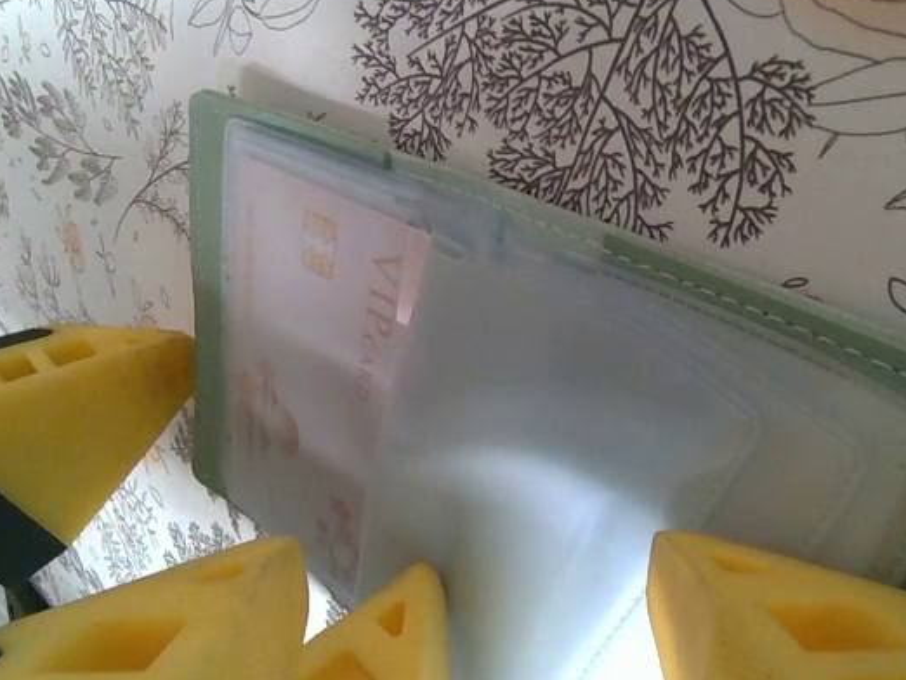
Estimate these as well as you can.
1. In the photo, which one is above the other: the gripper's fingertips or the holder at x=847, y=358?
the holder at x=847, y=358
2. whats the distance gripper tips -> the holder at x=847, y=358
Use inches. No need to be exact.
2
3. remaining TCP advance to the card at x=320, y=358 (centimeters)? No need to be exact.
5
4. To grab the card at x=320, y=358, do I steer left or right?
left
